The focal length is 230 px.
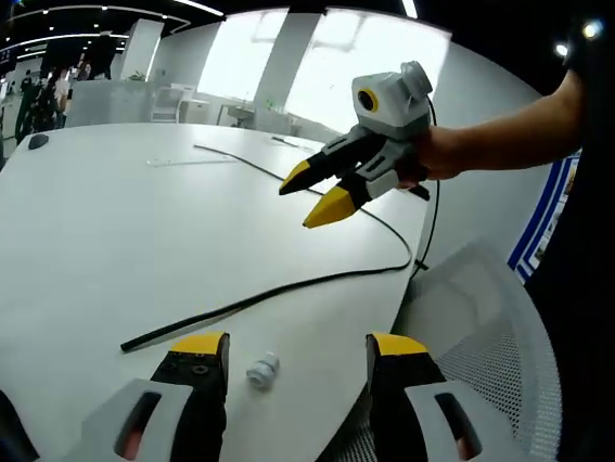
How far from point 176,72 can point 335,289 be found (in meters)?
6.621

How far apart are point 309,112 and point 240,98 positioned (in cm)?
145.1

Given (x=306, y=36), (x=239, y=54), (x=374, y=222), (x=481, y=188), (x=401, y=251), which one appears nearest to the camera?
(x=401, y=251)

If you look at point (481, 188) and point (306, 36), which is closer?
point (481, 188)

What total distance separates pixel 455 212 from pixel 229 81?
422.0 centimetres

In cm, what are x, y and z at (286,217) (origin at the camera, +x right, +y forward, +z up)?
(-4.2, 46.4, 2.8)

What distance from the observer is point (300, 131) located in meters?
3.026

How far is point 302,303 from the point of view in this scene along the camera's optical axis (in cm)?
27.6

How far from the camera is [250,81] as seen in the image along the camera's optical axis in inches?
128.02

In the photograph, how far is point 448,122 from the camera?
201.1 centimetres

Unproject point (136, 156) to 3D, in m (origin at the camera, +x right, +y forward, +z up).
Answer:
(-0.444, 0.454, 0.197)

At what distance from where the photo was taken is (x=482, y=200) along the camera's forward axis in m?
1.971

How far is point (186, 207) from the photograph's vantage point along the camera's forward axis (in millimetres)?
354

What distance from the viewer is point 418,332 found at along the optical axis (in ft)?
0.976

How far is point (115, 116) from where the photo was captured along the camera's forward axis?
2.203ft

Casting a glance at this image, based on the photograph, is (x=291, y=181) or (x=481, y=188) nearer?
(x=291, y=181)

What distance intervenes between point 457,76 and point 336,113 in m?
1.686
